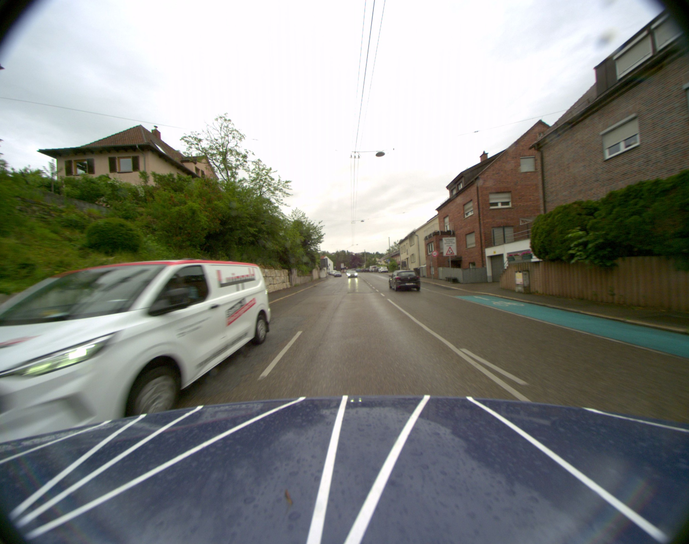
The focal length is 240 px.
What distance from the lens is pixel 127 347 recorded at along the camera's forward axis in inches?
94.4

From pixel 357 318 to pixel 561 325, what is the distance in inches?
243

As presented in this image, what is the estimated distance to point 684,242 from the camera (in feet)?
20.5

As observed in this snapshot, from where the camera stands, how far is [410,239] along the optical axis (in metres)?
39.0

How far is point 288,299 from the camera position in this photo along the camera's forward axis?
659 inches

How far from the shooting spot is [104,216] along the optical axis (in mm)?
11216

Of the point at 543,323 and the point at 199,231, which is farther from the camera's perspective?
the point at 199,231

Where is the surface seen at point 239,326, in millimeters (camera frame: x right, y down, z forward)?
(-2041, 977, 4619)

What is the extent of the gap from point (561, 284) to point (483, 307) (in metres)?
3.46

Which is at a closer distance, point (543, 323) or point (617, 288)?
point (543, 323)

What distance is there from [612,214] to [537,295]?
506cm

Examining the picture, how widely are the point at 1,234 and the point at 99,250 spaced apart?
1.96m

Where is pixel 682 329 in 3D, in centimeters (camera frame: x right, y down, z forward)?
(898, 146, 645)

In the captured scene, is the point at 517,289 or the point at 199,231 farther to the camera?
the point at 517,289

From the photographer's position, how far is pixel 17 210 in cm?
741

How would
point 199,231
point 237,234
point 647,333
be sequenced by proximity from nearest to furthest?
point 647,333, point 199,231, point 237,234

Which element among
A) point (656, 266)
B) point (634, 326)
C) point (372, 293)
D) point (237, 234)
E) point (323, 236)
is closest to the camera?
point (634, 326)

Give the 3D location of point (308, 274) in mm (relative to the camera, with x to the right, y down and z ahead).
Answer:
(-5923, -26, 38291)

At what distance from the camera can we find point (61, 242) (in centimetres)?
821

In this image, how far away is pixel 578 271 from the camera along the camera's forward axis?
9.63 metres

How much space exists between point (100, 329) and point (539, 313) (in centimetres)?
1162

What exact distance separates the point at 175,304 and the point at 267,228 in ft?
67.1

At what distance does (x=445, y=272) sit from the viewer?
23.6m
